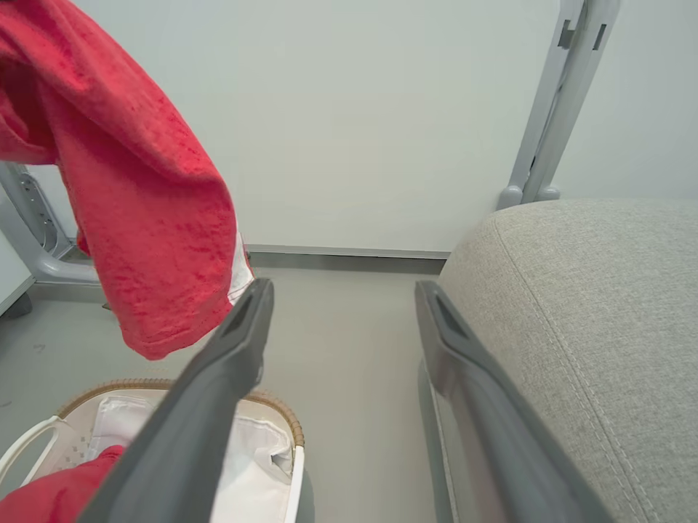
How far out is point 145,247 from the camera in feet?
0.70

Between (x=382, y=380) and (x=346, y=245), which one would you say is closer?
(x=382, y=380)

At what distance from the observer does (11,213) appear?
595mm

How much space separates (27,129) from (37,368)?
64.8 centimetres

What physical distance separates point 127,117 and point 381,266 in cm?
71.0

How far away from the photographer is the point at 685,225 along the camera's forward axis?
341 mm

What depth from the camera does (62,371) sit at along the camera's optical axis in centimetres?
60.1

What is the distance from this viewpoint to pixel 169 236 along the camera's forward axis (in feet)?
0.73

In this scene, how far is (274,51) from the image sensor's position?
0.55 m

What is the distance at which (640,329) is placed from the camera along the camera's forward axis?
0.828ft

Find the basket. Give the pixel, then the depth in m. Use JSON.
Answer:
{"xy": [106, 388], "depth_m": 0.416}

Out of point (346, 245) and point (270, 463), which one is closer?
point (270, 463)

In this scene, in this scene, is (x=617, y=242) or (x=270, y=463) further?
(x=270, y=463)

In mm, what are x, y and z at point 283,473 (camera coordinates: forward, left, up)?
(409, 76, -248)

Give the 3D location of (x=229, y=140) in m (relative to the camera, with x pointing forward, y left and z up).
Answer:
(0.639, 0.219, 0.222)

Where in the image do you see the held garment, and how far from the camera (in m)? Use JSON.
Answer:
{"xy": [150, 211], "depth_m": 0.210}

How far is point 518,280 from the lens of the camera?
1.084 ft

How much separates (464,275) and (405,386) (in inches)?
11.00

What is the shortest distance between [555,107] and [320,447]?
66.2 cm
